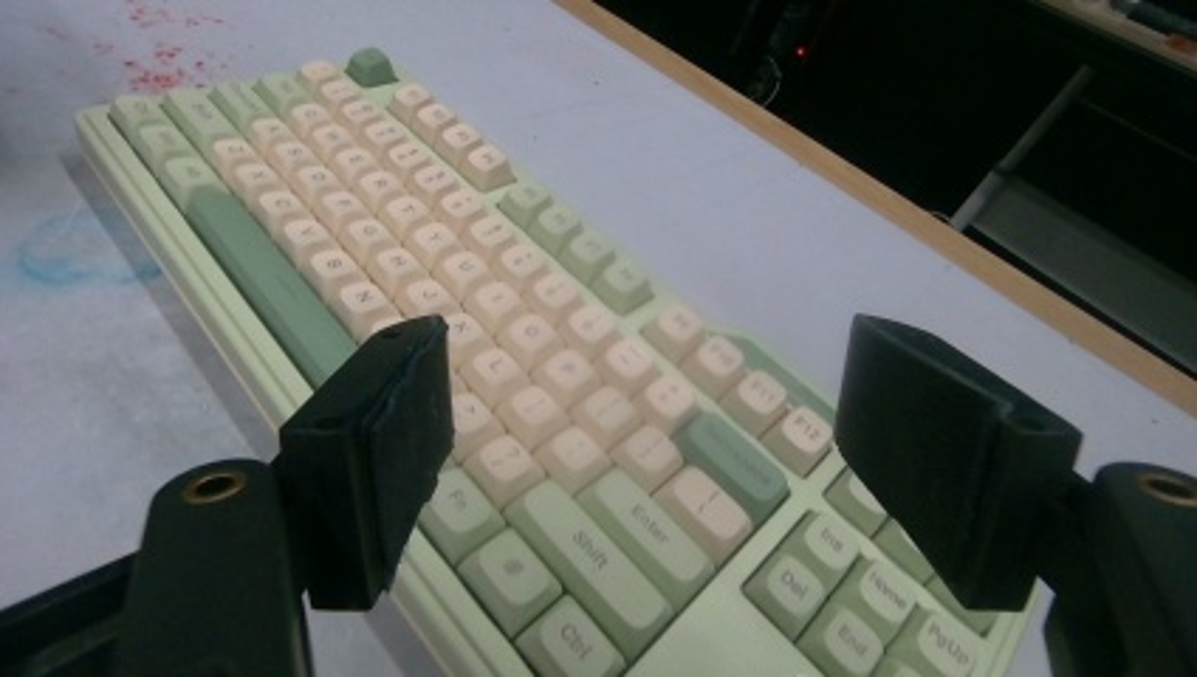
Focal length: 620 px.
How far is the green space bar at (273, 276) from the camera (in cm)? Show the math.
Physical size ≈ 1.7 cm
Edge pixels: (247, 296), (290, 264)
Apparent size = √((290 − 247)² + (296 − 264)²) = 54 px
Depth = focal length × physical size / apparent size = 620 × 1.7 / 54 = 19.5 cm
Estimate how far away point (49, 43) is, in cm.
30.3
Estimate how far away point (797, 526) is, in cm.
18.6
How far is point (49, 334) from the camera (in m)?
0.197
